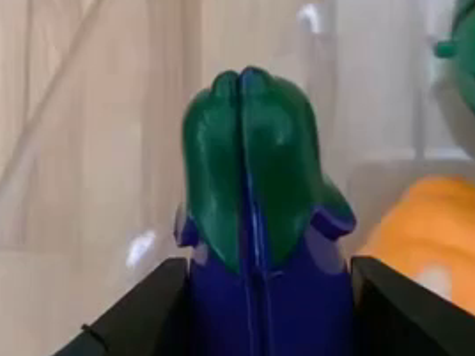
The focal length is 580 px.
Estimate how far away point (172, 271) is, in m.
0.097
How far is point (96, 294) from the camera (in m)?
0.208
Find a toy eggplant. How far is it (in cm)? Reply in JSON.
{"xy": [264, 224], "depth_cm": 8.0}
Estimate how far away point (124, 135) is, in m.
0.206
